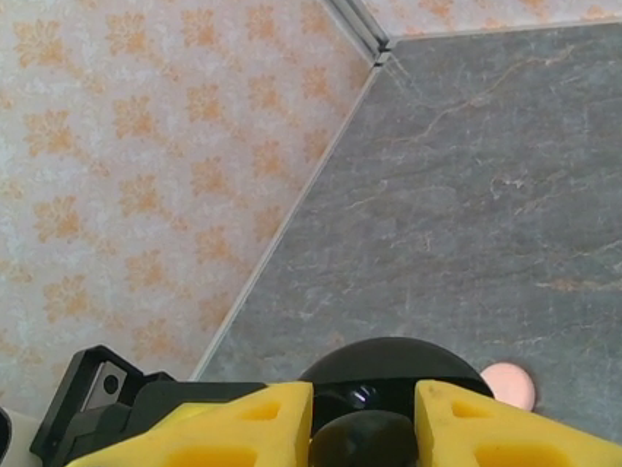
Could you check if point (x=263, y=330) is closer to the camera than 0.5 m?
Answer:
No.
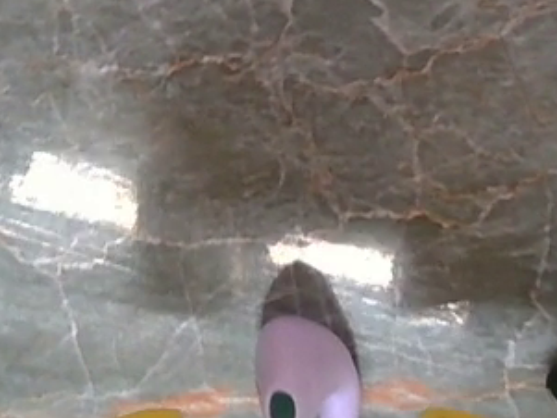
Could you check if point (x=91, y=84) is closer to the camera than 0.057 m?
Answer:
No.
